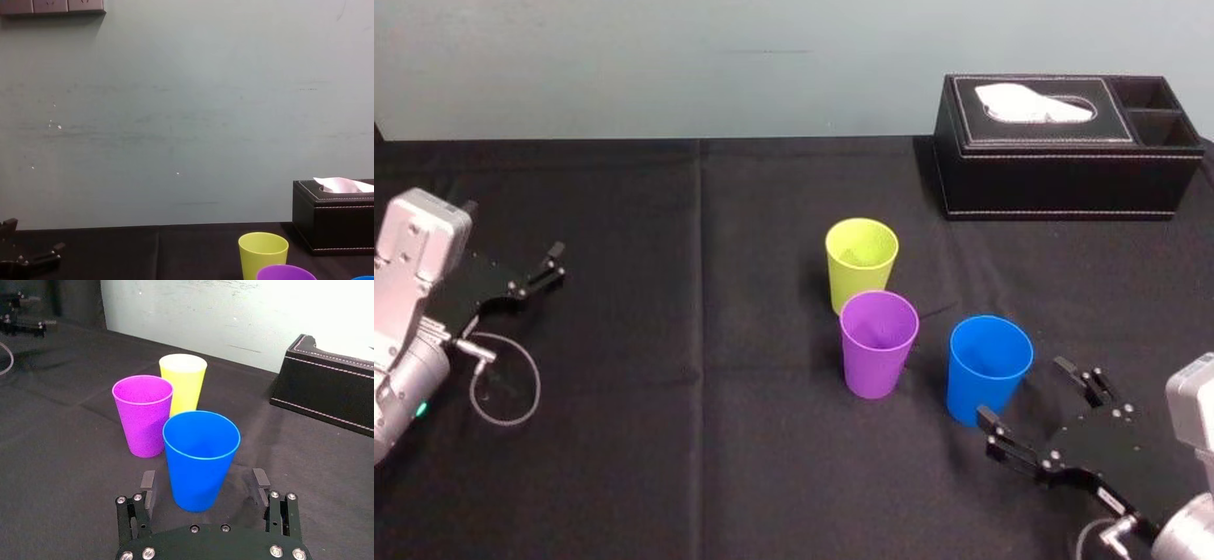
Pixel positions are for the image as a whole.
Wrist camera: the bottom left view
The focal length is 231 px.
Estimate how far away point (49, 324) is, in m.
0.385
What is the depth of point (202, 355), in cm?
56.5
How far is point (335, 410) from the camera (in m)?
0.344
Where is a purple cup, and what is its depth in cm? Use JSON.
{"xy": [143, 416], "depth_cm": 22.9}
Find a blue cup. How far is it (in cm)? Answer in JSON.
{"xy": [201, 459], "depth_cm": 16.1}
